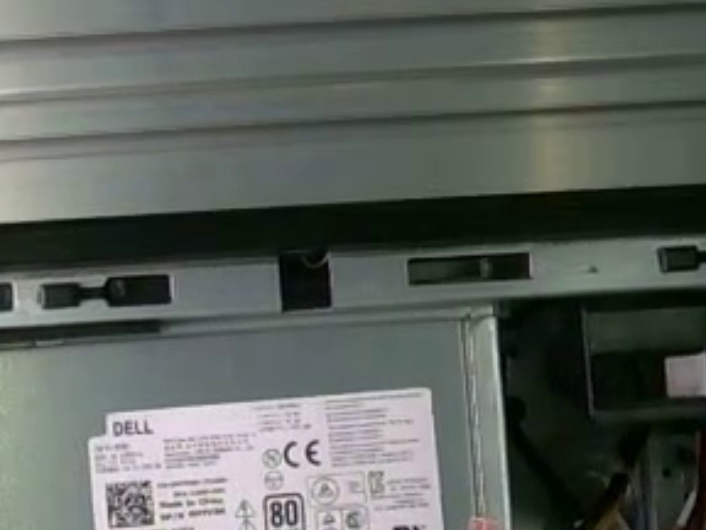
Q: how far is point (x=442, y=226) from point (x=253, y=317) in real life
A: About 0.045 m.
Q: Pick the nearer of point (x=565, y=6) and point (x=253, y=317).
A: Point (x=253, y=317).
Q: If I drew a straight line from point (x=513, y=332) to point (x=18, y=477), how long would it be?
A: About 0.224 m.
